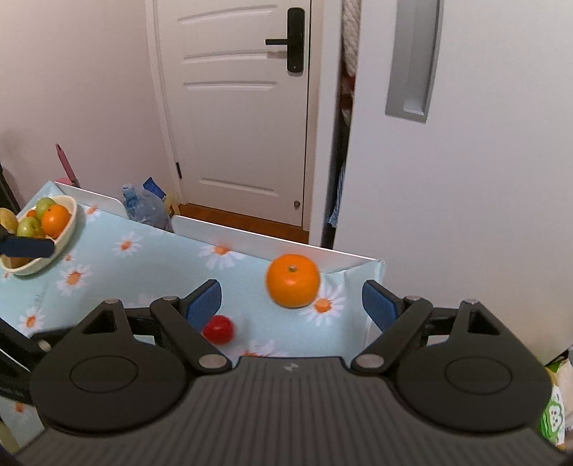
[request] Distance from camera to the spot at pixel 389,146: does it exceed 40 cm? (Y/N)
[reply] N
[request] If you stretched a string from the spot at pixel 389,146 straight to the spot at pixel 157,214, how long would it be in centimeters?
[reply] 101.3
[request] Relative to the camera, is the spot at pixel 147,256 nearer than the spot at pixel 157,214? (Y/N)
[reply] Y
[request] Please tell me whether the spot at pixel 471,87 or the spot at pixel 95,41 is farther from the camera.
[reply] spot at pixel 95,41
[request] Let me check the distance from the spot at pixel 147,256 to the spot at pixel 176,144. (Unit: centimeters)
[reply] 124.8
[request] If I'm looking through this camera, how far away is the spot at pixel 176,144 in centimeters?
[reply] 139.0
